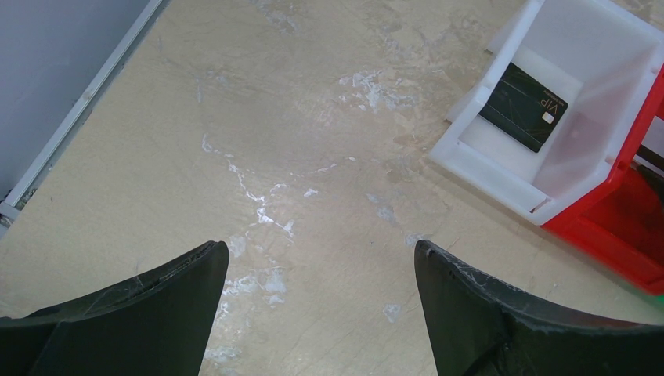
> Quick one: left or right to line the gripper up with the black card?
right
> From the white bin at [586, 48] to the black card at [524, 109]: what is the 3D move in camera-relative left/right, up/down and forward/back? In cm, please. Count right and up and forward as positive.
-4.7, -5.1, 2.3
